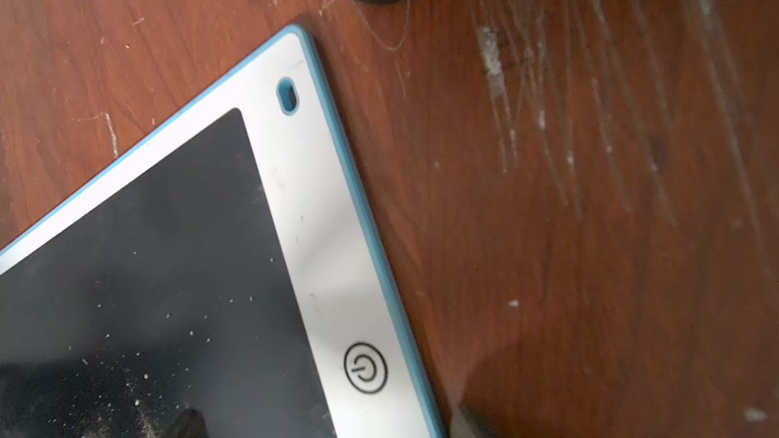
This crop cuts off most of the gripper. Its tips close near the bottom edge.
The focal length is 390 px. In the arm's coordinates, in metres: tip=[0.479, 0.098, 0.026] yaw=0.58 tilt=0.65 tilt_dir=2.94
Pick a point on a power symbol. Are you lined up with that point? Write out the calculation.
Power symbol: pixel (365, 367)
Where the gripper would land if lowered straight down: (358, 409)
Error right in the picture ≈ 0.003 m
Error up in the picture ≈ 0.011 m
Picture right, in the arm's axes = (cos(yaw), sin(yaw)) = (cos(0.58), sin(0.58)) = (0.836, 0.548)
Picture up, in the arm's axes = (-sin(yaw), cos(yaw)) = (-0.548, 0.836)
Move = error right * picture right + error up * picture up = 0.003 * (0.836, 0.548) + 0.011 * (-0.548, 0.836) = (-0.004, 0.011) m
New position = tip + move = (0.479, 0.098) + (-0.004, 0.011) = (0.475, 0.109) m
Length of the move = sqrt((-0.004)^2 + 0.011^2) = 0.012 m
Lined up (within 0.02 m)? 0.012 < 0.02, so yes
